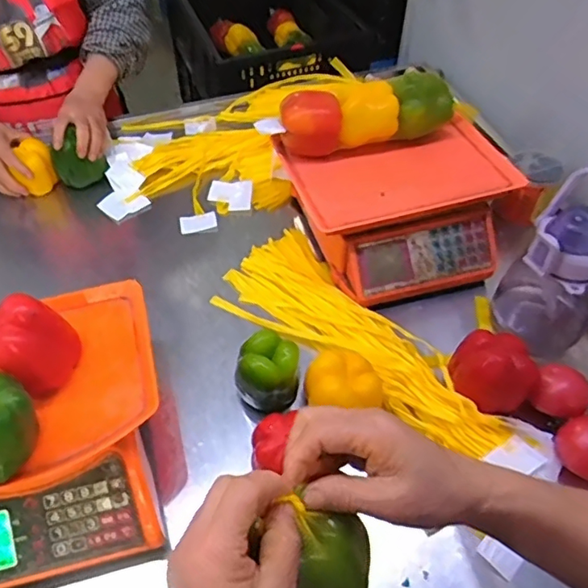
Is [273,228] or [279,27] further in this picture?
[279,27]

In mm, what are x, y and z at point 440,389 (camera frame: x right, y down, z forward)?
(173, 115, 675)

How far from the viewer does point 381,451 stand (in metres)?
0.361

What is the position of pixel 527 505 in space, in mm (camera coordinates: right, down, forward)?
(149, 136, 370)

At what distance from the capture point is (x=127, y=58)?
1025 millimetres

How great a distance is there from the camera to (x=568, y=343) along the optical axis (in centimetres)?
74.7

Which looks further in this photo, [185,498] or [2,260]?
[2,260]

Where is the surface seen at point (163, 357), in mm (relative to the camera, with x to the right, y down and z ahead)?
(-183, 89, 744)

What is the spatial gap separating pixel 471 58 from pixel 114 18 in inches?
34.63

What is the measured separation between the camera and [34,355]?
511 mm

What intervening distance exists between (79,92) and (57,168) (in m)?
0.146

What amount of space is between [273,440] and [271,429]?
0.022 meters

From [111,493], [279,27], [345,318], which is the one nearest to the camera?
[111,493]

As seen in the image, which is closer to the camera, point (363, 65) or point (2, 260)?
point (2, 260)

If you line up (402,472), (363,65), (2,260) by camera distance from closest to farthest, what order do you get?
(402,472) → (2,260) → (363,65)

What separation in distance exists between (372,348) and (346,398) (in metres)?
0.113

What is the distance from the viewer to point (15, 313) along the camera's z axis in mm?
502

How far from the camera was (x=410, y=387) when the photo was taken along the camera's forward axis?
678 mm

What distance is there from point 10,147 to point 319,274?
60.1cm

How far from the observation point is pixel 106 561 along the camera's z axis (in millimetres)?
544

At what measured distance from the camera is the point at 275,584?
1.028ft

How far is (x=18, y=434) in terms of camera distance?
18.64 inches

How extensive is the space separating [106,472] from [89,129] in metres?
0.629
